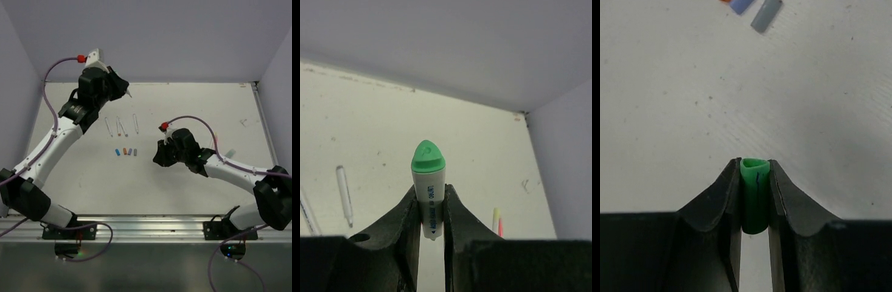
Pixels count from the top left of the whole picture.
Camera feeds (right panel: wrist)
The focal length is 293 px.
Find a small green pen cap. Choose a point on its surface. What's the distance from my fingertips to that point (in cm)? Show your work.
Where the fingertips would meet: at (754, 154), depth ≈ 14.9 cm
Small green pen cap: at (753, 192), depth ≈ 12.1 cm
Forward = object depth − fingertip depth = 12.1 − 14.9 = -2.8 cm
Right of the fingertips ≈ 0.0 cm
Down from the fingertips ≈ 1.3 cm
Distance = √(forward² + right² + down²) = √((-2.8)² + 0.0² + 1.3²) = 3.1 cm
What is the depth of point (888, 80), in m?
0.206
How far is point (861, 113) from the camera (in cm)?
21.2
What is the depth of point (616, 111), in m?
0.299
